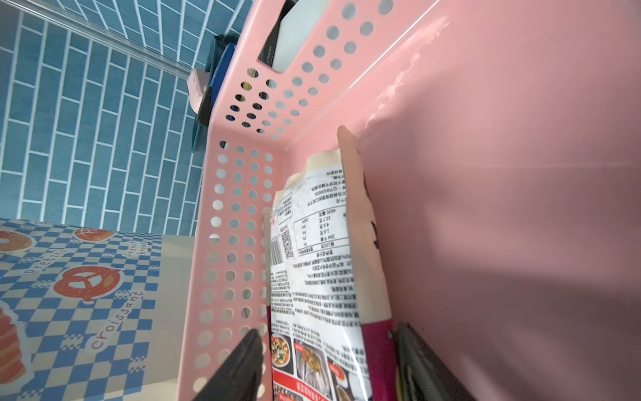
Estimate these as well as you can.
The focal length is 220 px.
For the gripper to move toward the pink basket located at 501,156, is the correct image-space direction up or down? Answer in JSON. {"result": "up"}
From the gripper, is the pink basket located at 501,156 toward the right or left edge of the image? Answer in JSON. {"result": "right"}
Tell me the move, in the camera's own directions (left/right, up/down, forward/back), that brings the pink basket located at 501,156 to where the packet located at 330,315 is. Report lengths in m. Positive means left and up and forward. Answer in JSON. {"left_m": 0.068, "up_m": -0.061, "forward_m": 0.005}
